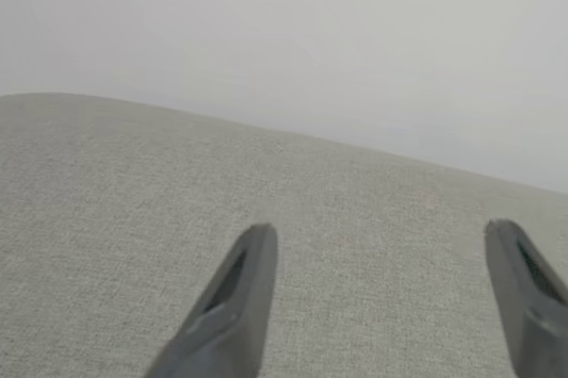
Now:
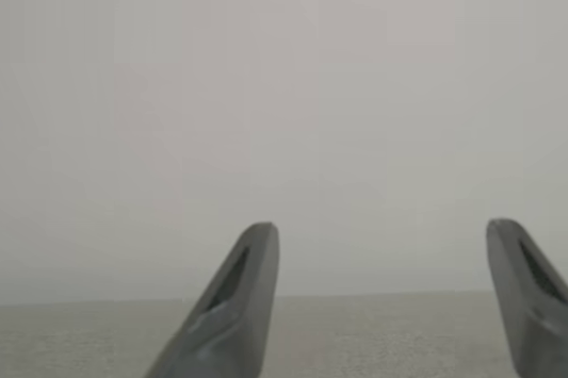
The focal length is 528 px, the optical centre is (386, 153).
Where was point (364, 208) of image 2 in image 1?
[527, 114]
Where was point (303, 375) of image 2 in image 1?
[475, 206]
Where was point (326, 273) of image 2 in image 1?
[479, 165]
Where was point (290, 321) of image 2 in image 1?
[463, 174]
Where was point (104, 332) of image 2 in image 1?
[325, 146]
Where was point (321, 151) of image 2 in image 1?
[501, 53]
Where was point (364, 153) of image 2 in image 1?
[539, 63]
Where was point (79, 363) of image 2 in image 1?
[310, 158]
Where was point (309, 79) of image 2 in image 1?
out of view
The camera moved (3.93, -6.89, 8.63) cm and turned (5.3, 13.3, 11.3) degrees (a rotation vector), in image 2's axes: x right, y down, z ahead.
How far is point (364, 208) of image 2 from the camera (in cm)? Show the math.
Match in image 1: (527, 114)
Lens distortion: small
With the camera's turn undone = (527, 114) rotated by (-5.3, -13.3, -11.3) degrees = (396, 149)
Parallax in y = 149 − 208 = -59 px
Pixels from centre = 149 − 153 = -4 px
Depth = (focal length × move down − pixels from centre × move ahead) ÷ parallax = (528 × (-6.89) − (-4) × 8.63) ÷ (-59) = (-3637.92 − (-34.52)) ÷ (-59) = -3603.4 ÷ (-59) = 61.1 cm
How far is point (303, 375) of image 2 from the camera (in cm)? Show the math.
Match in image 1: (475, 206)
Lens distortion: small
With the camera's turn undone = (475, 206) rotated by (-5.3, -13.3, -11.3) degrees = (366, 248)
Parallax in y = 248 − 375 = -127 px
Pixels from centre = 248 − 153 = 95 px
Depth = (focal length × move down − pixels from centre × move ahead) ÷ parallax = (528 × (-6.89) − 95 × 8.63) ÷ (-127) = (-3637.92 − 819.85) ÷ (-127) = -4457.77 ÷ (-127) = 35.1 cm
